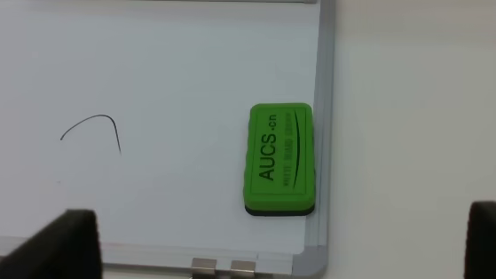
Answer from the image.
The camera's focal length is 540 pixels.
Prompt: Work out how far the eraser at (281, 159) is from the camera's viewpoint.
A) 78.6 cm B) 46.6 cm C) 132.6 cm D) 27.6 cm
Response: B

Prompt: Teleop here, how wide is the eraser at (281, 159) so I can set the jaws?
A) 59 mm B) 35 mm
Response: A

